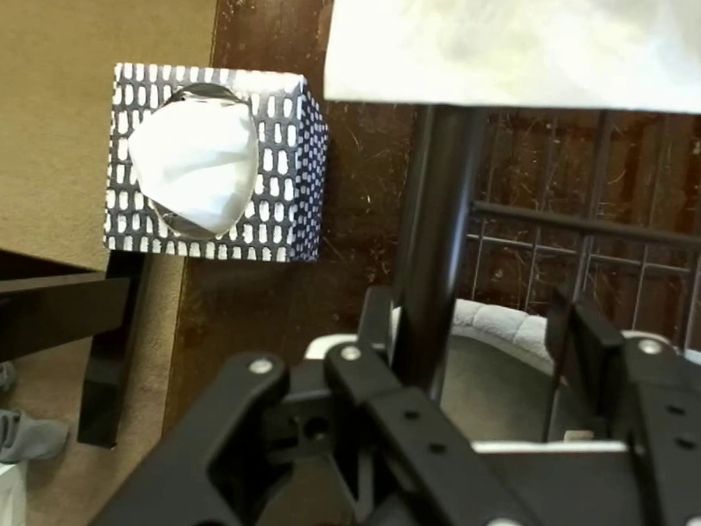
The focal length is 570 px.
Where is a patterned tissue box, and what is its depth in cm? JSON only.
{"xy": [273, 235], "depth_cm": 33.5}
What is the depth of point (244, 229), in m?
0.335
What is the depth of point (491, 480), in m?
0.077
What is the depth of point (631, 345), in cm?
12.7
